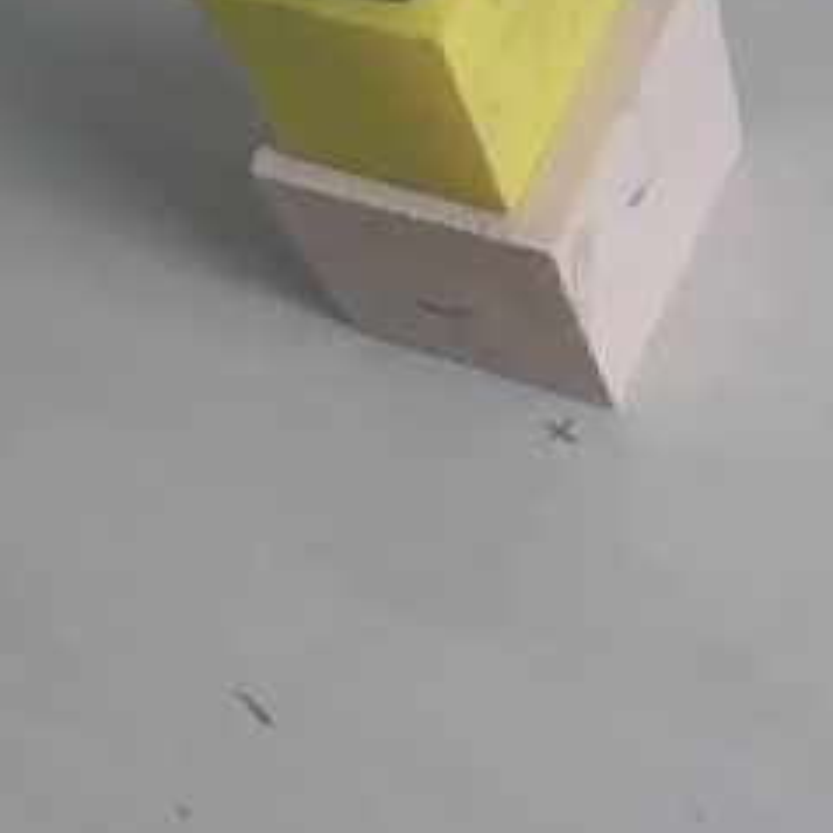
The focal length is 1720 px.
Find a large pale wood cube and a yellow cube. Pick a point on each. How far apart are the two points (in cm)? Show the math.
Large pale wood cube: pixel (540, 295), depth ≈ 39.5 cm
Yellow cube: pixel (439, 89), depth ≈ 33.7 cm
Difference in the image plane ≈ 4.1 cm
Depth difference = 39.5 - 33.7 = 5.8 cm
Distance = √(difference in the image plane² + depth difference²) = √(4.1² + 5.8²) = 7.1 cm
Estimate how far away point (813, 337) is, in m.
0.427
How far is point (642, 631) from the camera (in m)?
0.419
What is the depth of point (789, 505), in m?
0.416
